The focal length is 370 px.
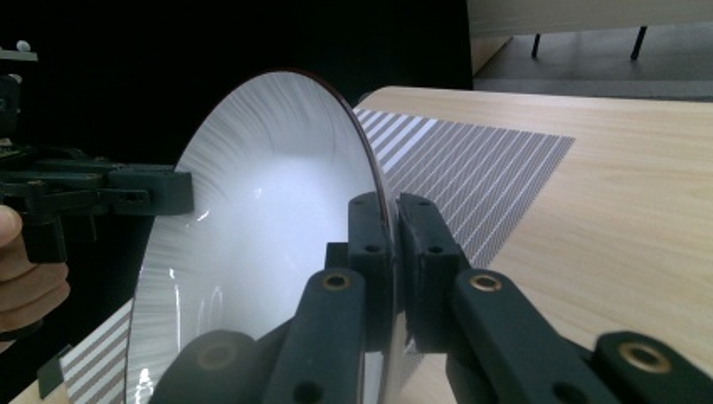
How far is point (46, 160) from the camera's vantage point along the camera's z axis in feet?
0.68

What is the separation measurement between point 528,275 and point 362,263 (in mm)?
211

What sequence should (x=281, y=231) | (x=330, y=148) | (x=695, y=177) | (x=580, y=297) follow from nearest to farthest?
(x=330, y=148)
(x=281, y=231)
(x=580, y=297)
(x=695, y=177)

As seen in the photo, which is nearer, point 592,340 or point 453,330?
point 453,330

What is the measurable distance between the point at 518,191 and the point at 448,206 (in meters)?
0.06

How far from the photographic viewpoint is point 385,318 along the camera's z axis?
0.08m

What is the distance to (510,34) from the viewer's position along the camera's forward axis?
1471mm

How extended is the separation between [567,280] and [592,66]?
5.501 ft

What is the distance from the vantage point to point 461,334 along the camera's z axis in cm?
7.2

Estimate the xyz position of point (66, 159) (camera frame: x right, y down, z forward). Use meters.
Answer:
(-0.170, -0.025, 0.213)

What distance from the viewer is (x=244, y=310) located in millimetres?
187

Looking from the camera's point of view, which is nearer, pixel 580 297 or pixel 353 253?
pixel 353 253

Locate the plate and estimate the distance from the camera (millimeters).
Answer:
[269,219], 187 millimeters

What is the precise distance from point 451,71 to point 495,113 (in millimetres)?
1071

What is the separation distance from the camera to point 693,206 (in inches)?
9.49

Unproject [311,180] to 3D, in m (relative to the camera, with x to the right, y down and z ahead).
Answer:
(-0.020, -0.010, 0.171)

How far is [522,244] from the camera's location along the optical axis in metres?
0.27

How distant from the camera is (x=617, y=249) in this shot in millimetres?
238
